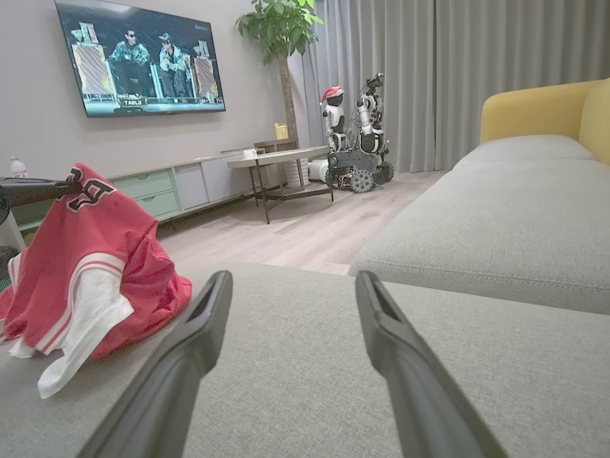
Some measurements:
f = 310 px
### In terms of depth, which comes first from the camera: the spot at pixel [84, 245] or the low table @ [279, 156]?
The spot at pixel [84, 245] is in front.

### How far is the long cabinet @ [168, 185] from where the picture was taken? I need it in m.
I'd estimate 2.22 meters.

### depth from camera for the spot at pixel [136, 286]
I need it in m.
Around 0.34 meters.

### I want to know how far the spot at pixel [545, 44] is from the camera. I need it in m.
2.80 meters, roughly.

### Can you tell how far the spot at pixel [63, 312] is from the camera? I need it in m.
The spot at pixel [63, 312] sits about 0.31 meters away.

